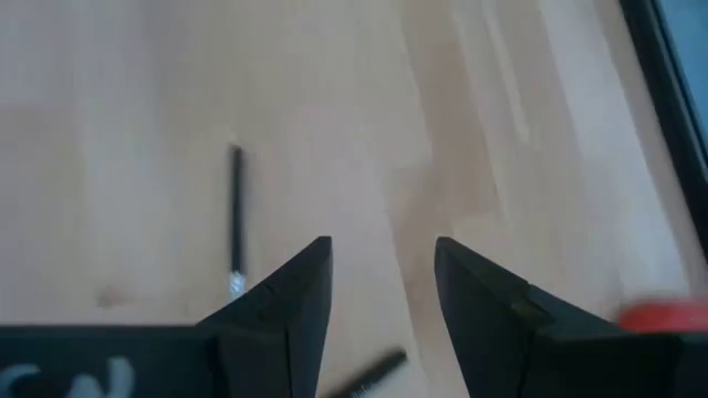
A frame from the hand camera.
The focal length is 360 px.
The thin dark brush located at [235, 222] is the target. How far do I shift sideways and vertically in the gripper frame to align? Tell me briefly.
Shift 89 mm to the left and 41 mm down.
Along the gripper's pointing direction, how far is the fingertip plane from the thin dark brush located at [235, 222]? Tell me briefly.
About 117 mm, forward only.
